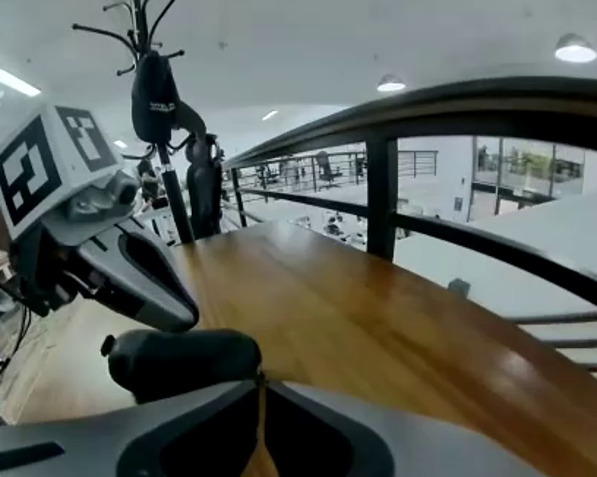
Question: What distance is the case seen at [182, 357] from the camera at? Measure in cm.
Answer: Somewhere near 15.0cm.

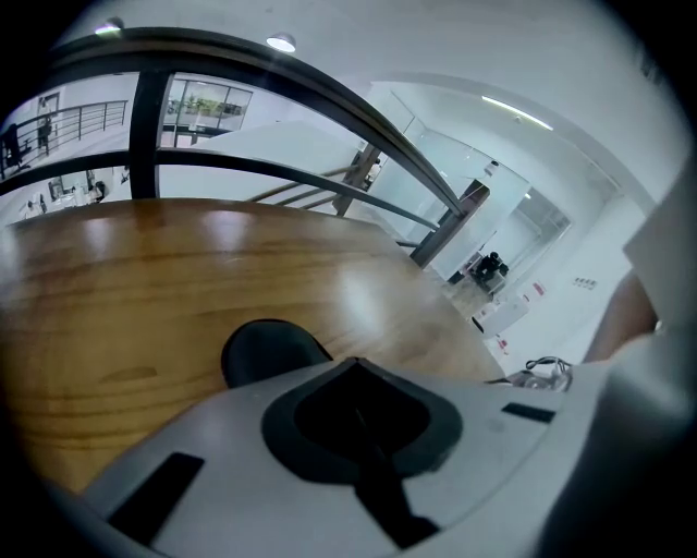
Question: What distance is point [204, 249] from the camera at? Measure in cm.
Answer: Somewhere near 16.1cm.

